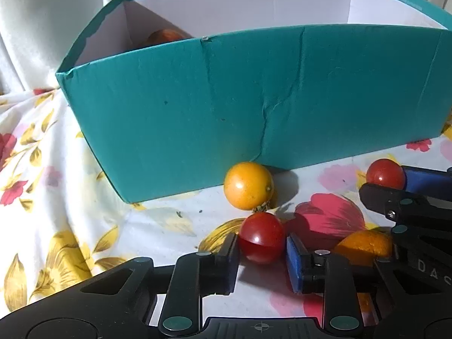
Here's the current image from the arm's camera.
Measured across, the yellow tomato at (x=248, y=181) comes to 3 centimetres.
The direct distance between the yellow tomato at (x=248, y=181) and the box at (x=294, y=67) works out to 7 centimetres.
